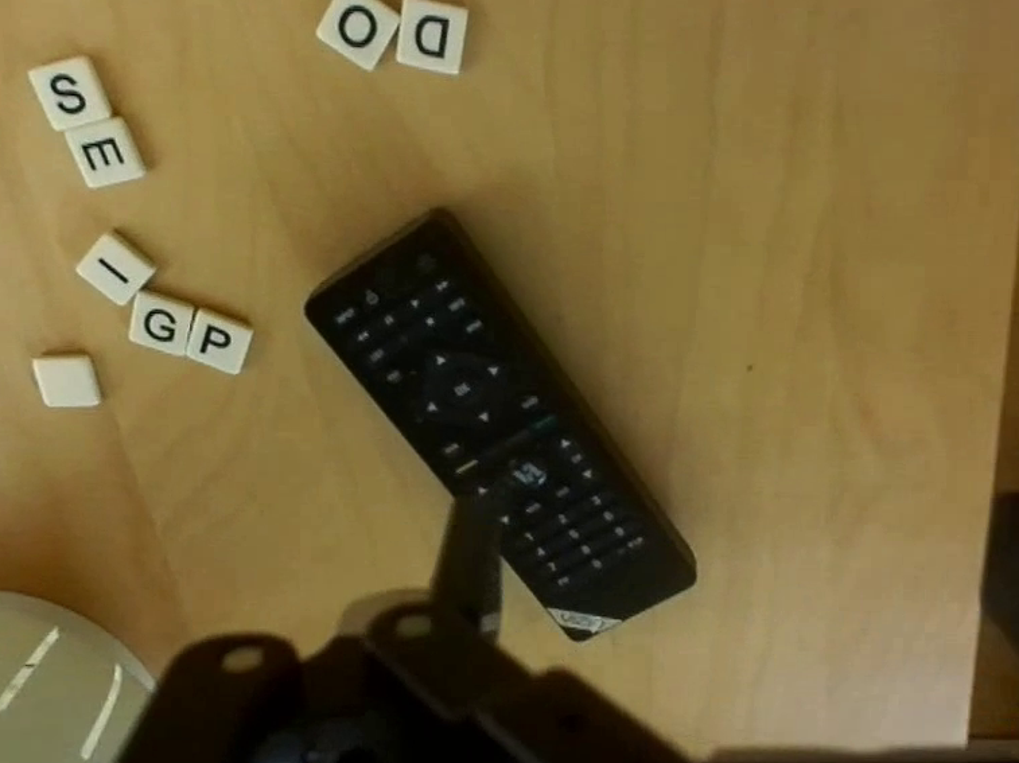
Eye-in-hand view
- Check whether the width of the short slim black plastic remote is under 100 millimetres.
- yes
